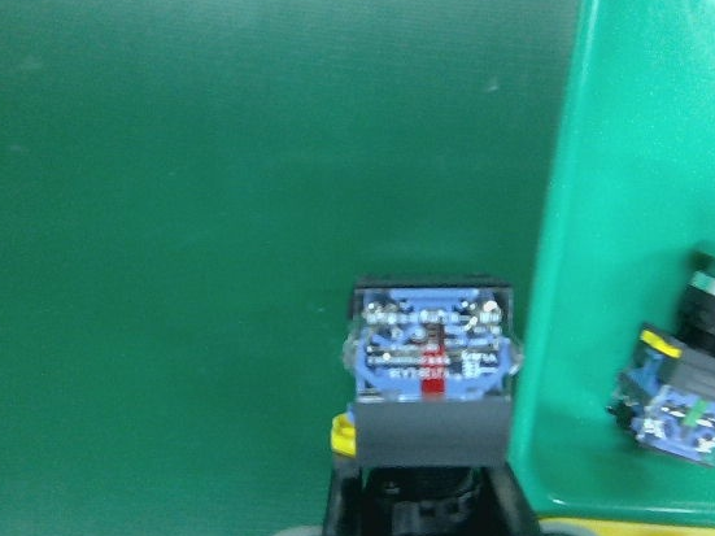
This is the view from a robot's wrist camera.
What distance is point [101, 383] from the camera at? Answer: 15.9 cm
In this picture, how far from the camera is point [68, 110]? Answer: 14.9 cm
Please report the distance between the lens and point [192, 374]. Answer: 16.0 cm
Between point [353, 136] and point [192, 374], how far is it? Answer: 7.5 cm
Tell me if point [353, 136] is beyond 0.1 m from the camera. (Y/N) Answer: Y
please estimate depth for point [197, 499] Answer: 16.5 cm
